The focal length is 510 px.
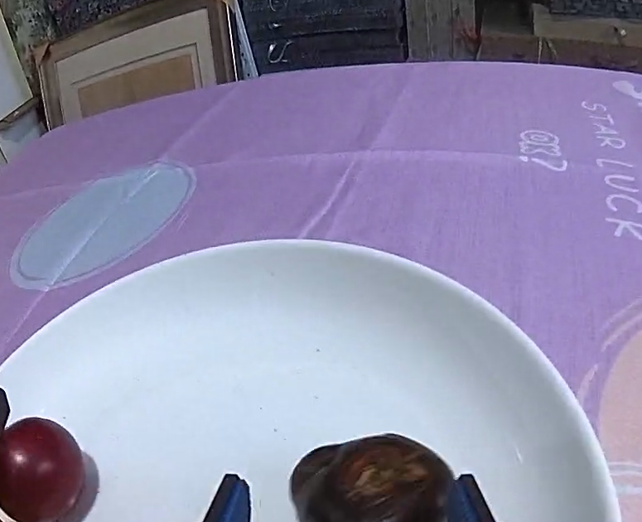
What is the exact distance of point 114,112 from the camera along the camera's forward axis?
603mm

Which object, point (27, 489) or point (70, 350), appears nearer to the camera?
point (27, 489)

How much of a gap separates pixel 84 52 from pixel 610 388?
1440mm

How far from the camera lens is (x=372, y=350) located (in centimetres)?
18.6

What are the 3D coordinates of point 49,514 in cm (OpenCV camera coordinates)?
(-10.1, 8.6, 14.9)

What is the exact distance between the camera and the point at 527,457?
0.132 meters

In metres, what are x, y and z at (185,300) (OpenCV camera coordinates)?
(-0.059, 0.016, 0.218)

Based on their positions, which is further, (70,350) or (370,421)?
(70,350)

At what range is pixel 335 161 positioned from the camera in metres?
0.347

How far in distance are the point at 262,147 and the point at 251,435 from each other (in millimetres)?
263

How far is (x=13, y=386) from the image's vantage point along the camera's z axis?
0.642 feet

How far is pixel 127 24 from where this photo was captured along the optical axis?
1.162 m

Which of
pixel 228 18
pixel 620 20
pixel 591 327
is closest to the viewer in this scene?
pixel 591 327

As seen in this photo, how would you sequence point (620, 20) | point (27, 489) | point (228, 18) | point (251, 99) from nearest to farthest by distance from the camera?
point (27, 489) → point (251, 99) → point (620, 20) → point (228, 18)

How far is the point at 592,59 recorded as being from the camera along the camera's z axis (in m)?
0.948

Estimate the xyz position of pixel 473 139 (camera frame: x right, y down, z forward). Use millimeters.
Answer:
(104, -88, 339)

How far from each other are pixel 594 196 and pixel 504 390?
17.5cm

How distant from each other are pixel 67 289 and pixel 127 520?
0.616ft

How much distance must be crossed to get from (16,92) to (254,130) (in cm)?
128.4

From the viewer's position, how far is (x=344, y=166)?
1.108ft

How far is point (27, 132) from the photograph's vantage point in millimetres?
1347

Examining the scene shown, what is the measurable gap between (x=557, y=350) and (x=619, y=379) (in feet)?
0.094

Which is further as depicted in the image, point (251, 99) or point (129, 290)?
point (251, 99)
